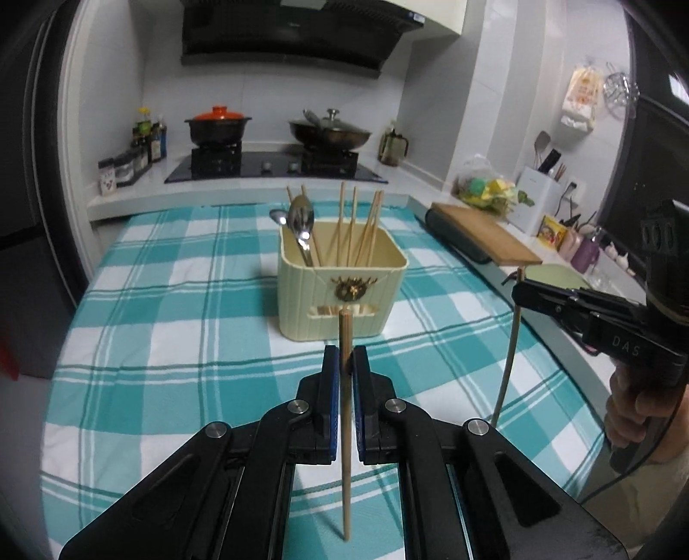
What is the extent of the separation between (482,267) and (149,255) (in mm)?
750

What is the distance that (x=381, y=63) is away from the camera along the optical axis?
2.977 feet

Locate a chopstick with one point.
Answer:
(345,432)

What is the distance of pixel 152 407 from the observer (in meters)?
0.227

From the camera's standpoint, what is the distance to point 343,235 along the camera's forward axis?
1.362 ft

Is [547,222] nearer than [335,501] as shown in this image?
No

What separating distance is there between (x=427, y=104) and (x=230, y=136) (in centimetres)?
85.6

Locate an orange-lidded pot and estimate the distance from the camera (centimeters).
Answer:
(220,125), 69.5 centimeters

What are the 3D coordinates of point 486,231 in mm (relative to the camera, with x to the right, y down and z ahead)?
(393, -135, 657)

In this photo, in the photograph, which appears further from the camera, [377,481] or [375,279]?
[375,279]

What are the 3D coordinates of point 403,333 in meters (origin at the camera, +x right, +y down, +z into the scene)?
(0.094, 0.085, 0.410)

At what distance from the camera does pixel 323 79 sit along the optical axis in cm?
98.4

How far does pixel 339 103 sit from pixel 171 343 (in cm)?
123.9

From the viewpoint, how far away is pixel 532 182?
30.44 inches

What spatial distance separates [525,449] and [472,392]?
12.9cm

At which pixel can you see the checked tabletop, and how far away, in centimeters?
(172, 345), 30.4 centimeters

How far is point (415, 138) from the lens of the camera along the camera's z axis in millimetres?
1102

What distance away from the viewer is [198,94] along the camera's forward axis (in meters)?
0.836

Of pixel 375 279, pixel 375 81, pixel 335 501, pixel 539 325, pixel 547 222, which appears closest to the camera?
pixel 335 501

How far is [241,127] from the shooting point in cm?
76.8

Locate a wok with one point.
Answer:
(330,134)

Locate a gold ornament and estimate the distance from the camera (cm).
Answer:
(354, 287), 32.0 cm
